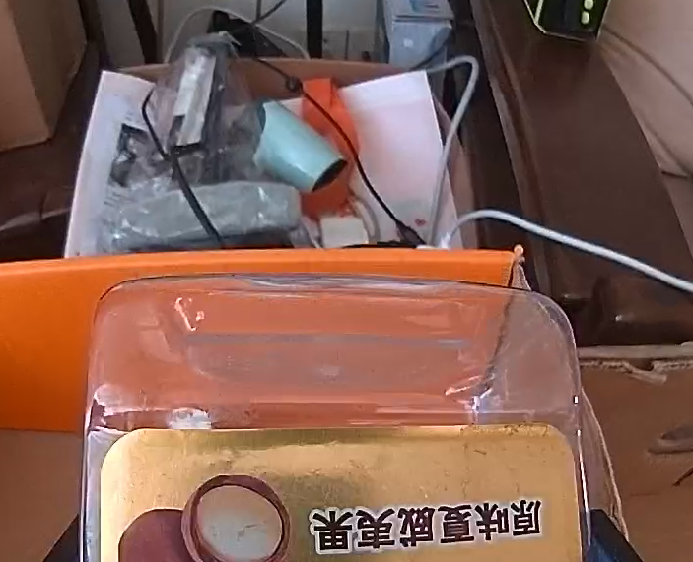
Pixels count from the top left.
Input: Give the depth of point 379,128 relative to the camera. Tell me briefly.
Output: Looks like 59.6 cm.
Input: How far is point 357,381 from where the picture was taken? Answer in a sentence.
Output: It's roughly 9.4 cm from the lens.
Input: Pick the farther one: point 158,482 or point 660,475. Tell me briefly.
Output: Probably point 660,475.
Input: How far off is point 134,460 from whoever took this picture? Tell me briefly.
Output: Looks like 8.5 cm.
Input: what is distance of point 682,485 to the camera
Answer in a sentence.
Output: Point 682,485 sits about 28.9 cm away.
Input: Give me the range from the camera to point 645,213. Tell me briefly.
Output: Looks like 35.1 cm.
